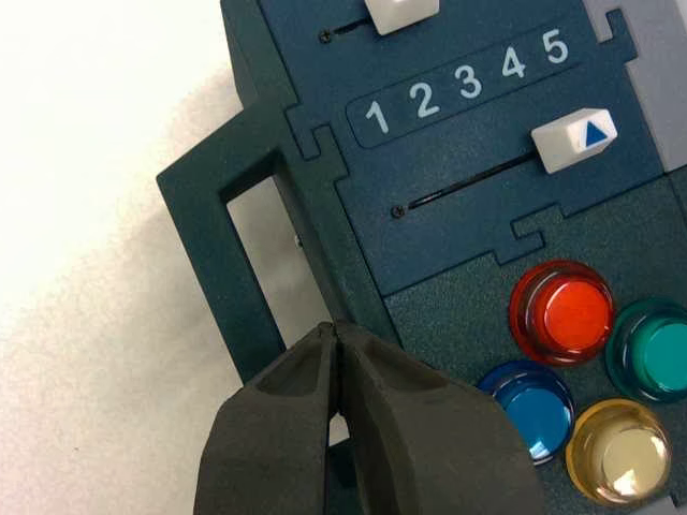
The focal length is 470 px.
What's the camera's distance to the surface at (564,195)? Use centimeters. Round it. About 15cm.
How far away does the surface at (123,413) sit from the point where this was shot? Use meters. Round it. Its depth is about 0.21m.
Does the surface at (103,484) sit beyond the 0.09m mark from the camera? yes
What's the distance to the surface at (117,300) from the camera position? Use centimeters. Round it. Roughly 21cm.
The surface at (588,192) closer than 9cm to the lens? no
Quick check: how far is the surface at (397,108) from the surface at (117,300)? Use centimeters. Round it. Estimated: 15cm.
